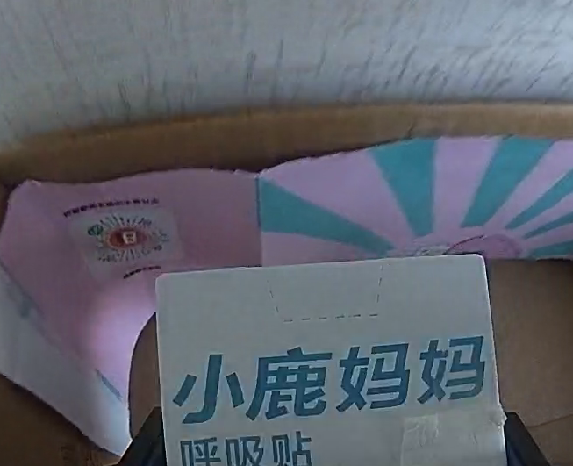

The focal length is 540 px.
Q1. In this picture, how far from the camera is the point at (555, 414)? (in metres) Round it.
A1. 0.20 m

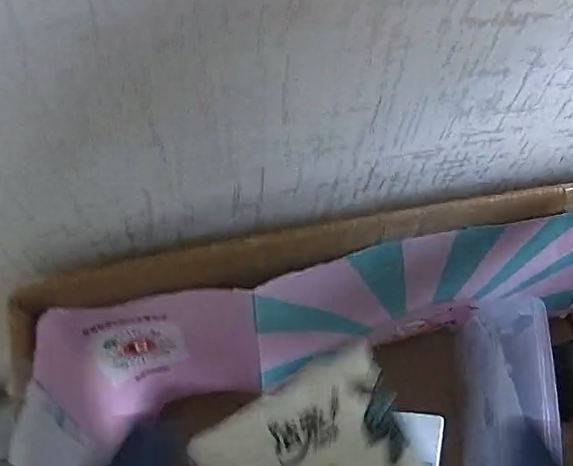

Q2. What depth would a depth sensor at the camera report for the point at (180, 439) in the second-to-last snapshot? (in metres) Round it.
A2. 0.09 m

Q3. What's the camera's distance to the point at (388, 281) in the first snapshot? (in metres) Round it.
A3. 0.10 m

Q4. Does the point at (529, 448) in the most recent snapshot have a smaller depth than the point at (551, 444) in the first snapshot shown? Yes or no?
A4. yes

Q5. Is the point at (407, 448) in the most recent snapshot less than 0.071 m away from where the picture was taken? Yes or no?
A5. no

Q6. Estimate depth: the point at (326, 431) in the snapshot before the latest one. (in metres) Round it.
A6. 0.09 m

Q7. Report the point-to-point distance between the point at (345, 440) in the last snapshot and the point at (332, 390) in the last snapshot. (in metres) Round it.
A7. 0.01 m

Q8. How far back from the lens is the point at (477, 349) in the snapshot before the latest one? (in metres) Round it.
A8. 0.09 m

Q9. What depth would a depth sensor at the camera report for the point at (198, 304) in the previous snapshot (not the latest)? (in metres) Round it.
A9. 0.10 m

